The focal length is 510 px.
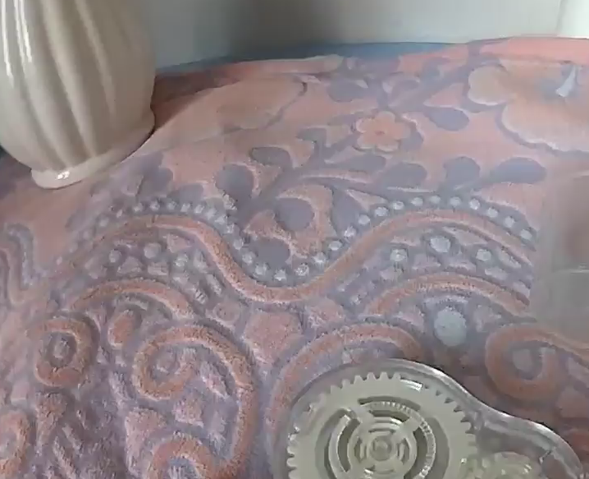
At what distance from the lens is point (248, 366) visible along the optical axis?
0.435ft

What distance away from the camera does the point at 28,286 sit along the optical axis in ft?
0.583

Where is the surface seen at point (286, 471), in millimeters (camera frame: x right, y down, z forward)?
(-3, 48, 99)

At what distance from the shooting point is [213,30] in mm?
361

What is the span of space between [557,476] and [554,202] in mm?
106

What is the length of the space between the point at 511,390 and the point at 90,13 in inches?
8.63

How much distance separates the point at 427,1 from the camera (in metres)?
0.324

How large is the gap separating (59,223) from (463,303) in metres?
0.167

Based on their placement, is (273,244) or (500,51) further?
(500,51)

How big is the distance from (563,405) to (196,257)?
0.399 feet

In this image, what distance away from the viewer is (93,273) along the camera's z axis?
0.173 meters

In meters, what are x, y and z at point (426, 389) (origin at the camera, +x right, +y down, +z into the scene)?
(0.030, 0.034, 0.109)

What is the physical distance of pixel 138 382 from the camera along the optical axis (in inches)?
5.30

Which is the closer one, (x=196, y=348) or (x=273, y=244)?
(x=196, y=348)

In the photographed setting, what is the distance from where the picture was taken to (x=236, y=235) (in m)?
0.174

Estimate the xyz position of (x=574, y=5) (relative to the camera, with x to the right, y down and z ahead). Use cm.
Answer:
(14.3, -14.3, 23.3)

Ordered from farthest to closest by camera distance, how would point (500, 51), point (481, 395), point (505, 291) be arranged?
point (500, 51) → point (505, 291) → point (481, 395)

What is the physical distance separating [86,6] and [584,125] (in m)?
0.219

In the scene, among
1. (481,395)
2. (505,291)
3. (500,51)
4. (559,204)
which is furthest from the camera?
(500,51)

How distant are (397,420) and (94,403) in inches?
3.36

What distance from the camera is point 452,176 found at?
0.600 ft

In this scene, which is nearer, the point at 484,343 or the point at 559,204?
the point at 484,343

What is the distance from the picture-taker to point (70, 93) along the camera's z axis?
0.672 feet
